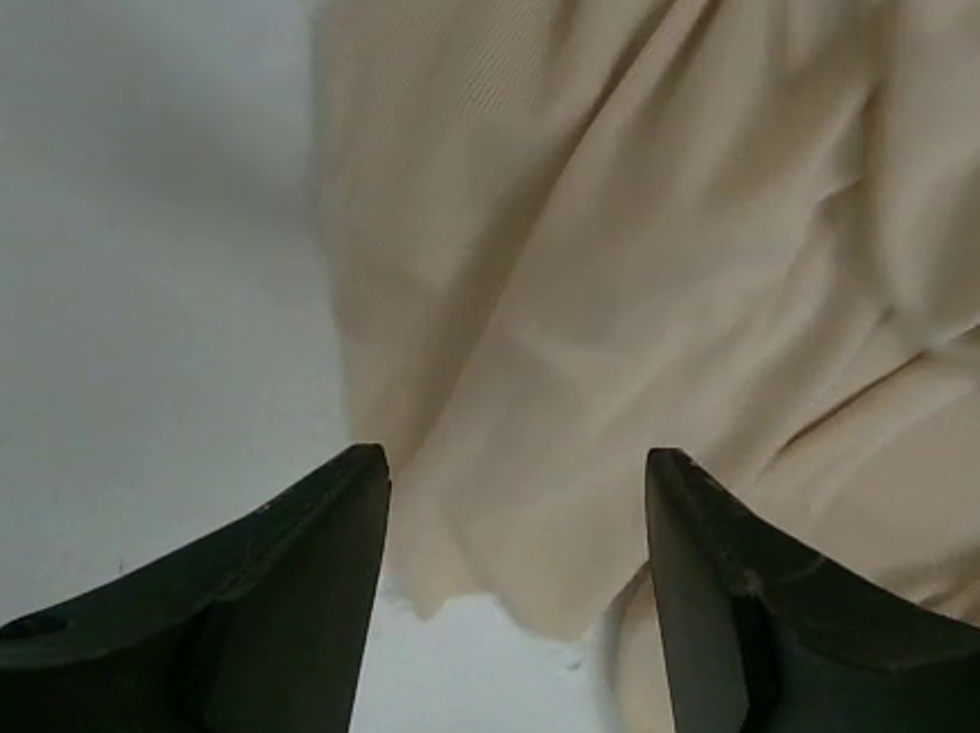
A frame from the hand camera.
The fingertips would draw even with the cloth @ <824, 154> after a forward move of 0.073 m.
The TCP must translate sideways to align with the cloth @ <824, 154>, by 0.062 m right.
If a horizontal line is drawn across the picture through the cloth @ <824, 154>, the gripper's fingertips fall below it.
